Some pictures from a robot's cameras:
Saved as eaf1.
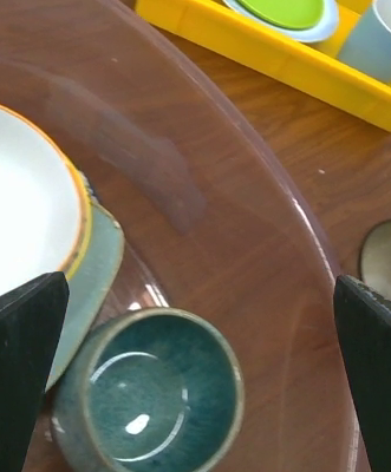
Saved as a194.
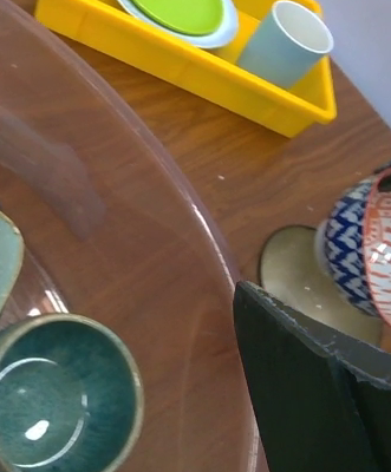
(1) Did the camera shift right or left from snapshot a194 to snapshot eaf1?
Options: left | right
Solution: left
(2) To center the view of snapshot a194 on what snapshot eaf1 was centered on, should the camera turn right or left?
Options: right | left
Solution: left
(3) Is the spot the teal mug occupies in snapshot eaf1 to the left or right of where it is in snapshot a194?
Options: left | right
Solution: right
